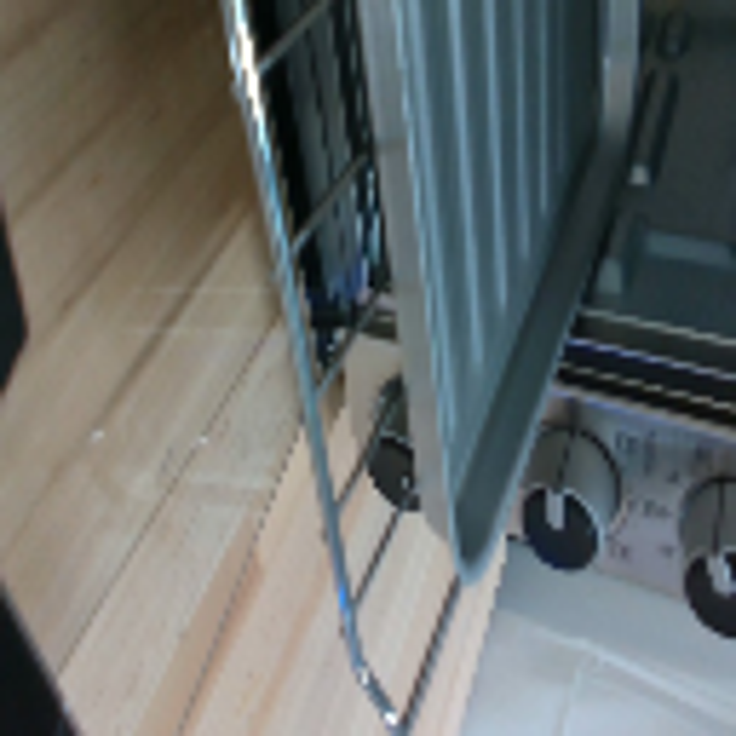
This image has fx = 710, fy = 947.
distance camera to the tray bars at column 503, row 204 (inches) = 9
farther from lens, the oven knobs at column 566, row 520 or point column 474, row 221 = oven knobs at column 566, row 520
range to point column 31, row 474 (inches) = 8
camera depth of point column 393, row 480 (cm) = 30
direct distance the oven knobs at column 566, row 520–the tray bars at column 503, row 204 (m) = 0.11
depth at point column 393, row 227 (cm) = 15
